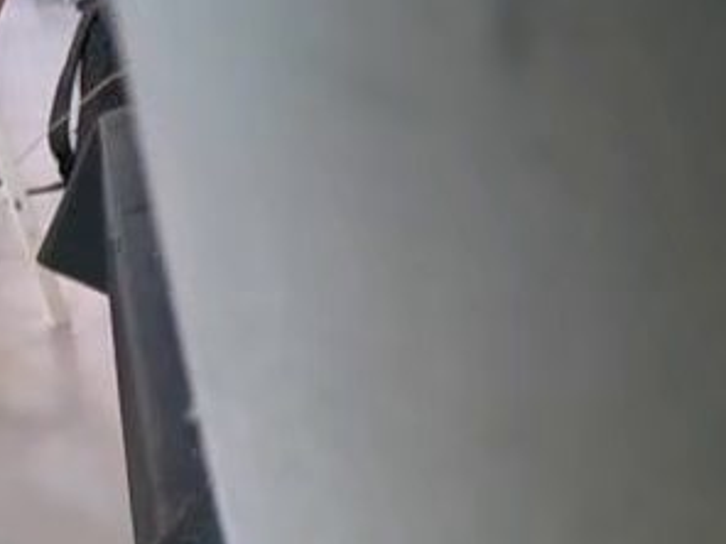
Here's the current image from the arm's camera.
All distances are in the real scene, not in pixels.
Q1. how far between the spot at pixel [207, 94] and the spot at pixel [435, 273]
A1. 14 mm.

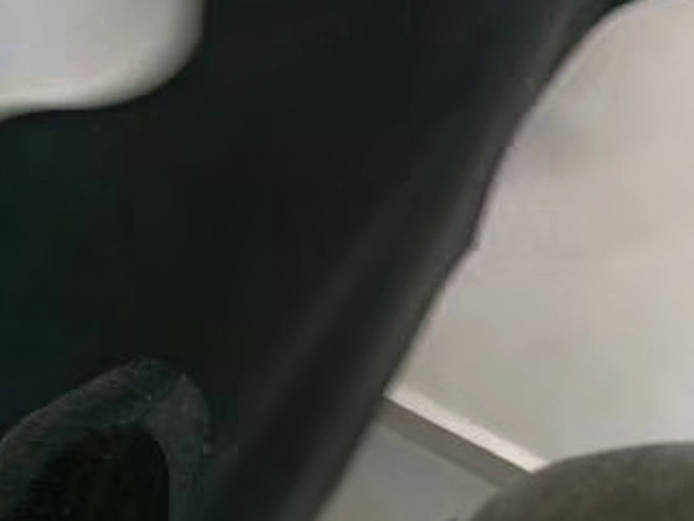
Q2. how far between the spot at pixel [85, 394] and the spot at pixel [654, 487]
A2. 327 mm.

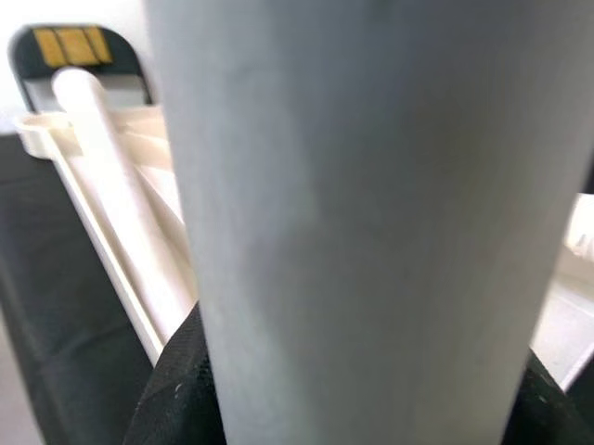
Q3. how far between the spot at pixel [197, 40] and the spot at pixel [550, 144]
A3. 44 mm.

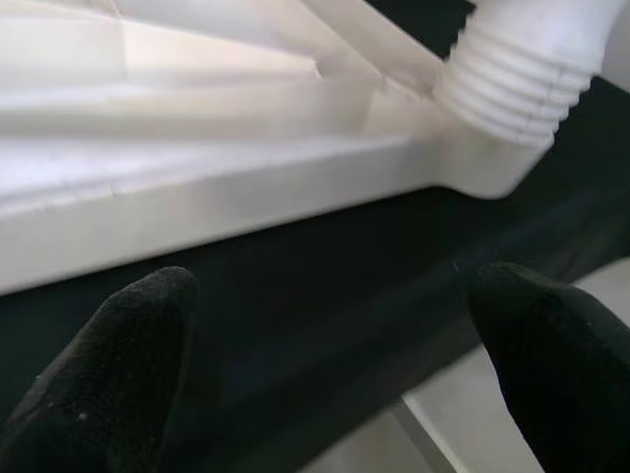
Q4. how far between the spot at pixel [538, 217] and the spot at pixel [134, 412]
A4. 227 mm.

